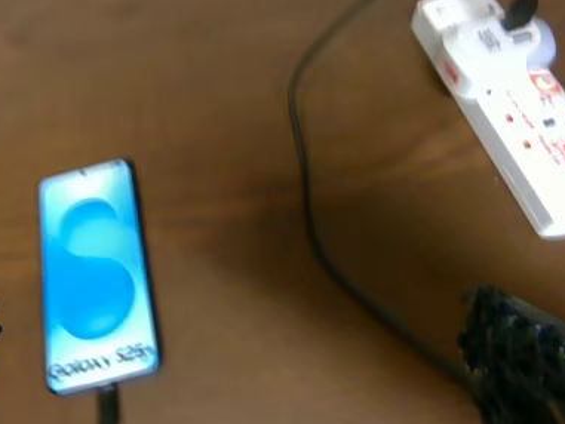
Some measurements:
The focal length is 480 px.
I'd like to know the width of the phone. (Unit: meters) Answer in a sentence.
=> The phone measures 0.074 metres across.
